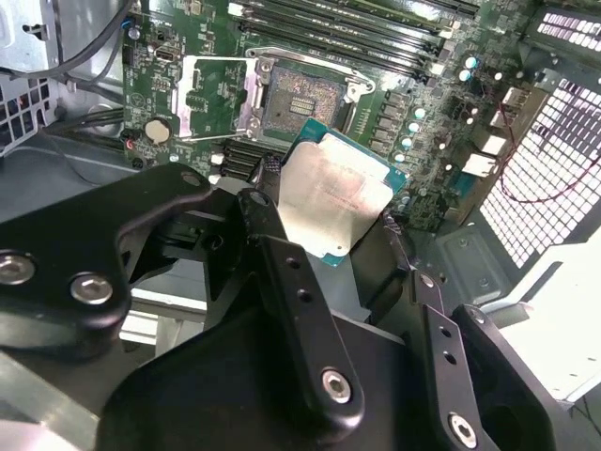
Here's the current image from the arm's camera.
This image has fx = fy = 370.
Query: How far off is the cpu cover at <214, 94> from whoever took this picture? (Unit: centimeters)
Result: 29.9cm
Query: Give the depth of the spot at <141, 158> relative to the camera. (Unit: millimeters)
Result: 332mm
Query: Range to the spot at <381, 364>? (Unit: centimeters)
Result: 7.9cm
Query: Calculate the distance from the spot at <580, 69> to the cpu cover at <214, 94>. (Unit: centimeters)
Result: 25.2cm
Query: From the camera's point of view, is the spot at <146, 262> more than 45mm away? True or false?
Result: true
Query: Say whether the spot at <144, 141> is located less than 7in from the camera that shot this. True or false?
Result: false
